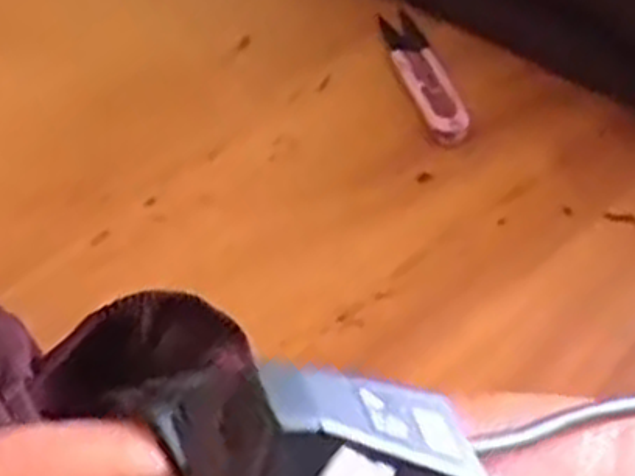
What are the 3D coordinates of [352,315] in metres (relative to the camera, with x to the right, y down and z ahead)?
(0.014, 0.030, 0.448)

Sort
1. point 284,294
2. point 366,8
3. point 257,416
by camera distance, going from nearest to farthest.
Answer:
point 257,416
point 284,294
point 366,8

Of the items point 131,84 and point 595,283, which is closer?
point 595,283

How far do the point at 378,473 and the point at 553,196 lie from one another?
266mm

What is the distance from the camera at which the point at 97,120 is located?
0.504m

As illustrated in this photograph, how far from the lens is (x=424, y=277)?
1.511ft

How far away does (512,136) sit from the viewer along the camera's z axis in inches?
19.21

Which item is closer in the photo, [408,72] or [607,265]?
[607,265]

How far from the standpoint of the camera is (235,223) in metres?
0.471

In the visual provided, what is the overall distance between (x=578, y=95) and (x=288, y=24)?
14.3cm

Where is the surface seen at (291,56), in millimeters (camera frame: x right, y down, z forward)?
(-12, -86, 536)

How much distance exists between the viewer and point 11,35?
530mm

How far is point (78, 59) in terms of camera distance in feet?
1.724

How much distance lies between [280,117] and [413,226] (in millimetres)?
83

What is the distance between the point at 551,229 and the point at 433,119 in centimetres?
7.4

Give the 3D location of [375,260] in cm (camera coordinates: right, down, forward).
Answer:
(2.4, 0.9, 46.5)

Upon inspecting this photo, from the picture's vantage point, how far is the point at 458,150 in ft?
1.619

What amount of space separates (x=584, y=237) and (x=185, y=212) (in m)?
0.167

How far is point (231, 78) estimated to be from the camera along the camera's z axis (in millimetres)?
527

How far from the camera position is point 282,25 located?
0.547m

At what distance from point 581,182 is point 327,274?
114 millimetres

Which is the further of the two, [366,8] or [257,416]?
[366,8]

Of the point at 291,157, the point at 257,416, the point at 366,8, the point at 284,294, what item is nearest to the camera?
the point at 257,416
